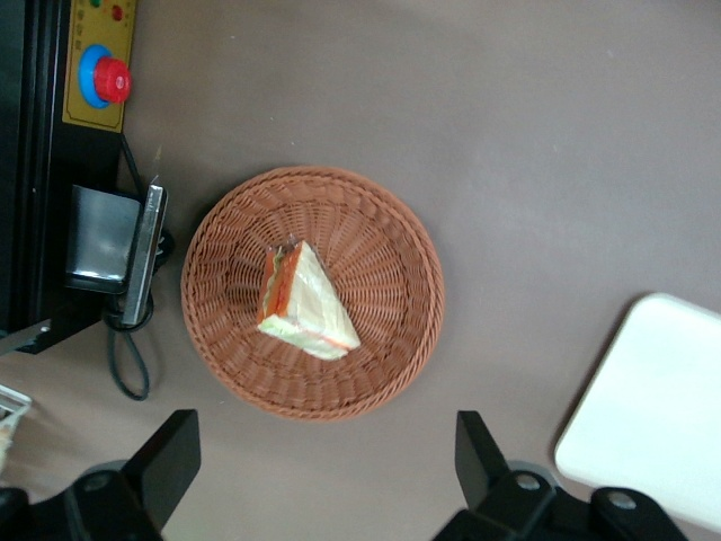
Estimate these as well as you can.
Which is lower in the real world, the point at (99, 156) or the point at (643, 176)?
The point at (643, 176)
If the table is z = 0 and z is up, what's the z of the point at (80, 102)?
Approx. 8.9 cm
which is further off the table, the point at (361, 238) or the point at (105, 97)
The point at (105, 97)
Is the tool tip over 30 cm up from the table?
Yes
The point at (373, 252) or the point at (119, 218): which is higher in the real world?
The point at (119, 218)
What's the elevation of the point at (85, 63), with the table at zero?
Approx. 9.3 cm
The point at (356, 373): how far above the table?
Approx. 2.0 cm
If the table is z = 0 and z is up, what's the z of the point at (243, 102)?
Approx. 0.0 cm
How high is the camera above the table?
Approx. 52.3 cm
